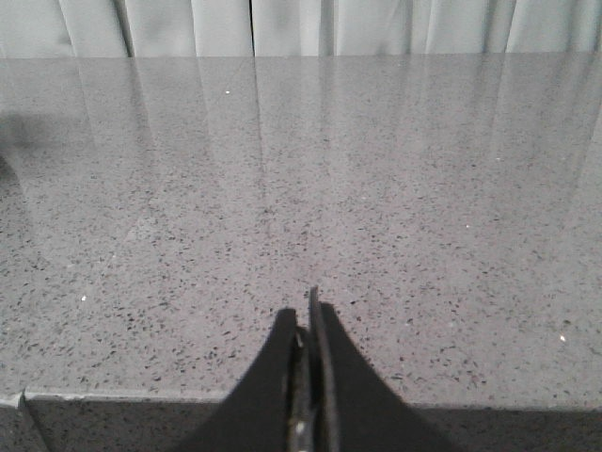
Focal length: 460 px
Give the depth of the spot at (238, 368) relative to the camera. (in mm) 196 millimeters.
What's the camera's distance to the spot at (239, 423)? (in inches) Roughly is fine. 3 inches.
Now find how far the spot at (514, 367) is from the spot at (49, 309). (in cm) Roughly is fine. 22 centimeters.
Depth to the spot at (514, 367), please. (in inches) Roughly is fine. 8 inches.
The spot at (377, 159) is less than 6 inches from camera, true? No.
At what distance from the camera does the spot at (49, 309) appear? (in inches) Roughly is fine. 9 inches.
